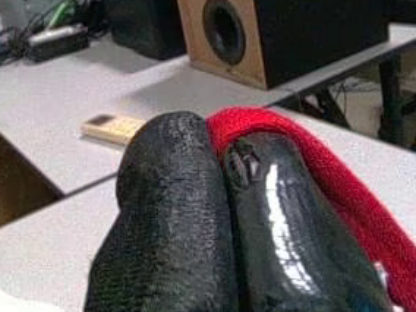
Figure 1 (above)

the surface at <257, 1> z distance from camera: 83 centimeters
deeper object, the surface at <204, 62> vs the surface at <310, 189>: the surface at <204, 62>
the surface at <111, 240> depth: 7 centimeters
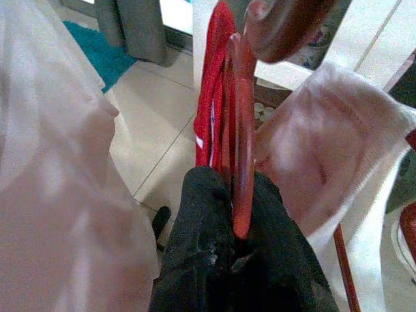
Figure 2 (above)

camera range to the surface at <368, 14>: 44 centimeters
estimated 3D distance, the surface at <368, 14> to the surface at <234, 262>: 52 centimeters
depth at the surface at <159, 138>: 105 centimeters
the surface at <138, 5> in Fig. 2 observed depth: 99 centimeters
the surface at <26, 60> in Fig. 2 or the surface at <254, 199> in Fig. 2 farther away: the surface at <26, 60> in Fig. 2
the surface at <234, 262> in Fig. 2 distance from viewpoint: 6 centimeters
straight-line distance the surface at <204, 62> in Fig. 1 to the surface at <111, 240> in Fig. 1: 94 centimeters
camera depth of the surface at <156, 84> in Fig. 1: 99 centimeters
